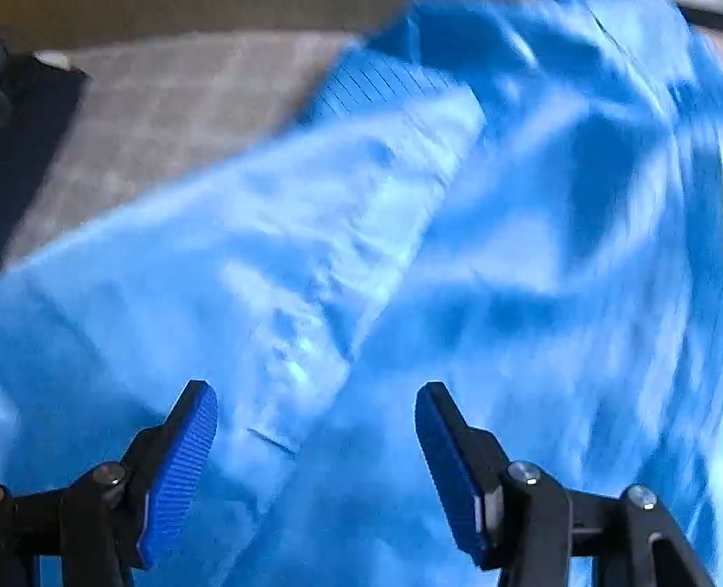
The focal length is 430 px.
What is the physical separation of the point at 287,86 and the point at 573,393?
200mm

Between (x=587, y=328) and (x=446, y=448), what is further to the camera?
(x=587, y=328)

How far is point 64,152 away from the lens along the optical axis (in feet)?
0.803

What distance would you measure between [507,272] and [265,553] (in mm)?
144

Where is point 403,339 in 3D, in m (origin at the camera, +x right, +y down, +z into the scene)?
(0.016, 0.017, 0.159)

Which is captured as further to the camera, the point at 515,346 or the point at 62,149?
the point at 62,149

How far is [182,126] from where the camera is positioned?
0.219m

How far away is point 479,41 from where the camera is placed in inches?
6.31

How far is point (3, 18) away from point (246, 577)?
52.8 cm

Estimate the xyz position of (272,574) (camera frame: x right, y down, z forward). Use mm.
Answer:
(-32, 112, 141)

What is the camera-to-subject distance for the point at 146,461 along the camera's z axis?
77 millimetres

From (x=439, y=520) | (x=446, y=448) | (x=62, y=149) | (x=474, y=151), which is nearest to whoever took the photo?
(x=446, y=448)

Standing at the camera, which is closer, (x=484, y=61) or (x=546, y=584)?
(x=546, y=584)

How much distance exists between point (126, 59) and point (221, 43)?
0.096 meters

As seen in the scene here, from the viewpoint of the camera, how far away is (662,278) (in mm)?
142

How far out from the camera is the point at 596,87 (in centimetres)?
15.8

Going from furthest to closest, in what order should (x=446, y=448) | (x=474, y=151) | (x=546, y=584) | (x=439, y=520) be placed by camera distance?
1. (x=474, y=151)
2. (x=439, y=520)
3. (x=446, y=448)
4. (x=546, y=584)

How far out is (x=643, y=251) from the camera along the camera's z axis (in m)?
0.147

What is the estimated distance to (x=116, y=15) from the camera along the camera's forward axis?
24.1 centimetres

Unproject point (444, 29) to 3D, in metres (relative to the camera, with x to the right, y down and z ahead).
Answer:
(0.040, -0.115, 0.162)

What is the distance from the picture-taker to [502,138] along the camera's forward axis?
0.570 ft

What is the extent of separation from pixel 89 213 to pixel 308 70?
15.5 centimetres
